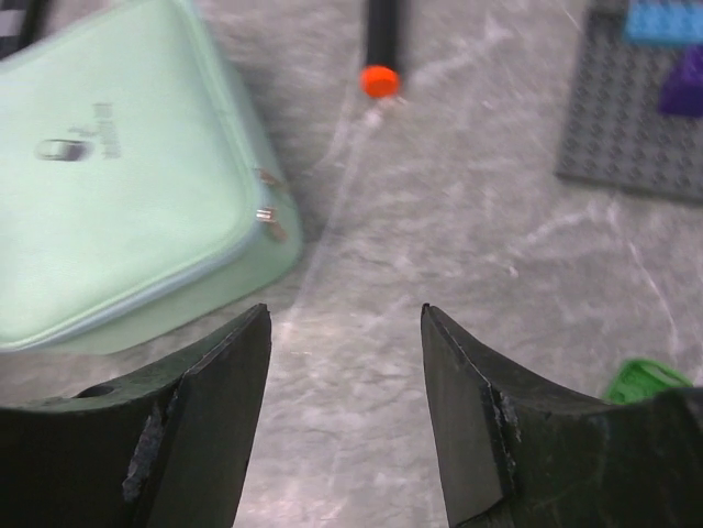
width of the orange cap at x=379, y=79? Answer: 34 millimetres
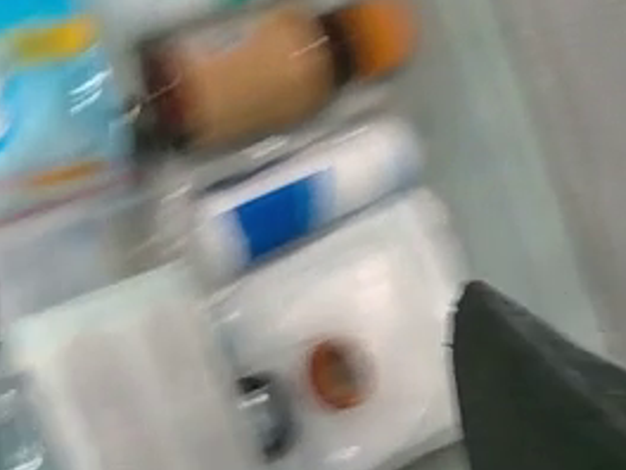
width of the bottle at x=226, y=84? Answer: 42 millimetres
